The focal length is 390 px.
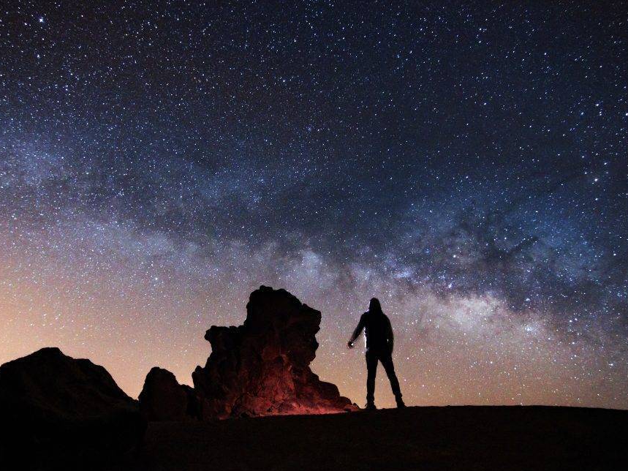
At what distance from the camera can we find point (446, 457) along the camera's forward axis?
4.43 m

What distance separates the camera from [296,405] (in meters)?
18.1

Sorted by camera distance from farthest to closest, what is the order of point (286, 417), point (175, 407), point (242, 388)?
point (242, 388) > point (175, 407) > point (286, 417)

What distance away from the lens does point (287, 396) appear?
60.5 feet

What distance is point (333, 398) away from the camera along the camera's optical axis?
62.1 feet

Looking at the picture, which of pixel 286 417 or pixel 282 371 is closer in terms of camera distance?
pixel 286 417

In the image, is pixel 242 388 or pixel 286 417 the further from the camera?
pixel 242 388

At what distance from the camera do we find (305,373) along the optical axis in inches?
767

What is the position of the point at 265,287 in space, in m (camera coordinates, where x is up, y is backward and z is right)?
(-2.77, -19.94, -2.53)

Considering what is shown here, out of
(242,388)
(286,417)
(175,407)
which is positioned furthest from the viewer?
(242,388)

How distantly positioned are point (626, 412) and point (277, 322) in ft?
49.3

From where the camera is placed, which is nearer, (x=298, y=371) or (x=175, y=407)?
(x=175, y=407)

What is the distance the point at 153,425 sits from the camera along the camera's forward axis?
6295mm

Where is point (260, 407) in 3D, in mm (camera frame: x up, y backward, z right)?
(-7937, -17737, -2461)

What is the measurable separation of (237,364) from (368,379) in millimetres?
11361

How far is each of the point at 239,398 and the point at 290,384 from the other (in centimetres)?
253

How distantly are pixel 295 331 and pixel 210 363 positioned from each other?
4.42 metres

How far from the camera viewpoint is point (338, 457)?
4491 millimetres

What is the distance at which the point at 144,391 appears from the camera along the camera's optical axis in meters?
14.2

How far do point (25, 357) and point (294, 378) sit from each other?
50.9 ft

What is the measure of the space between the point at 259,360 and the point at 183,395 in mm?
4677

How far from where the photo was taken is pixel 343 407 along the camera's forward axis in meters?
18.2

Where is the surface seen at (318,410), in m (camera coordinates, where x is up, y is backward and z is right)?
(-8.08, -17.79, 0.18)
